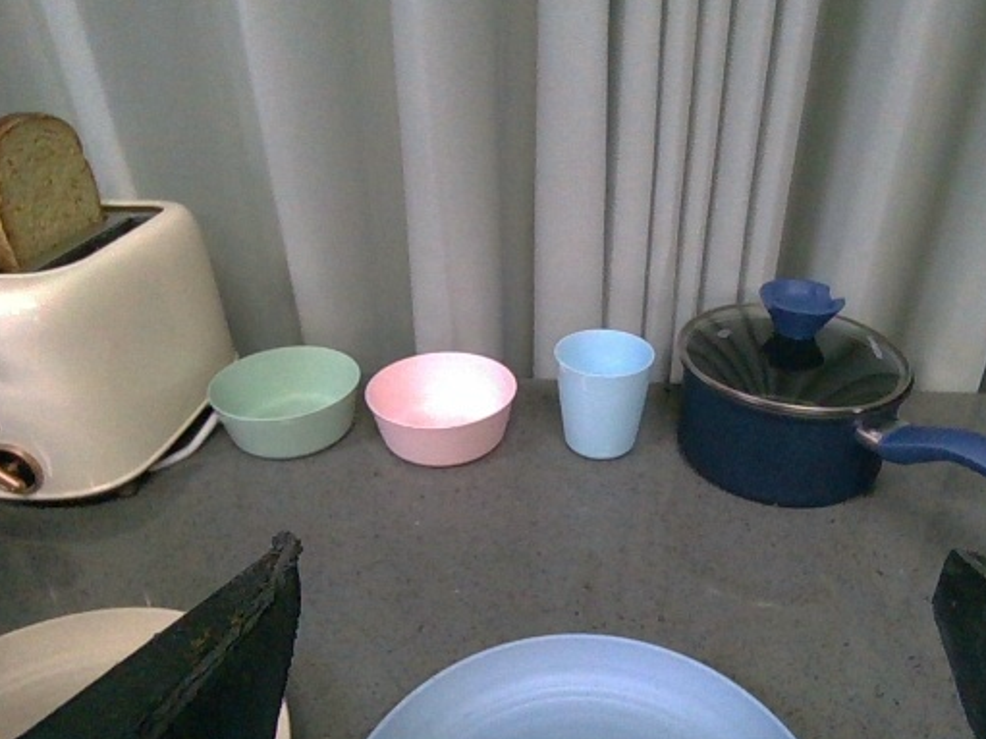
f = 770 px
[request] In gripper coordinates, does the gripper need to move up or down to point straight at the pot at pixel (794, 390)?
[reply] Down.
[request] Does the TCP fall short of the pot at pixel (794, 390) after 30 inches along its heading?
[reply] Nope.
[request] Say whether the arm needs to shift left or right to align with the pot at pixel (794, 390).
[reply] Right.
